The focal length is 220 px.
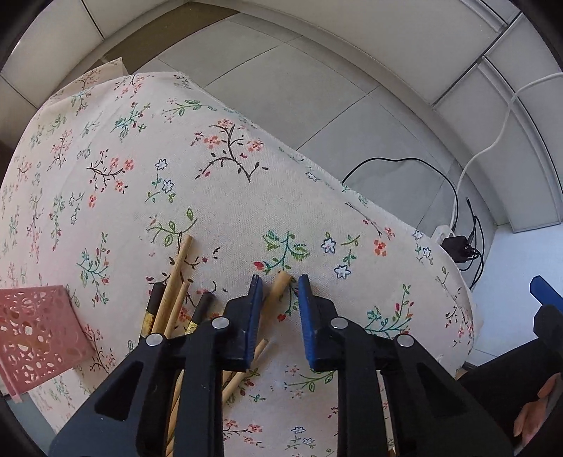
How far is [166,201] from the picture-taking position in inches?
5.07

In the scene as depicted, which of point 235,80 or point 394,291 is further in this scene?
point 235,80

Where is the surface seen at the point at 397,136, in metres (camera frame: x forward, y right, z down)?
(0.442, 0.282, -0.229)

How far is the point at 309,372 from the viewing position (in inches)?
4.68

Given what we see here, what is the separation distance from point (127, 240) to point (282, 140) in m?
0.37

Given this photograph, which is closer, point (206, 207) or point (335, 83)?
point (206, 207)

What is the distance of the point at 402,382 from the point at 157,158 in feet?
0.60

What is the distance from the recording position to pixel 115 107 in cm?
13.8

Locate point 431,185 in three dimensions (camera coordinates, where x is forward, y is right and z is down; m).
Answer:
(0.431, 0.365, -0.108)

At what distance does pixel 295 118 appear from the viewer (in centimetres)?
43.1

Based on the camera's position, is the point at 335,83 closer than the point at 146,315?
No

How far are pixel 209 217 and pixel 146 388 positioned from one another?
10.3 centimetres

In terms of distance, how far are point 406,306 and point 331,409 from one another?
0.306 feet

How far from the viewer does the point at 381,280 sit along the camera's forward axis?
0.13m

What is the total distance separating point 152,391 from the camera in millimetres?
42

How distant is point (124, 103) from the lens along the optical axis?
138 mm

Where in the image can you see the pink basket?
(38, 333)

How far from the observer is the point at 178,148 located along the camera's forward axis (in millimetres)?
133
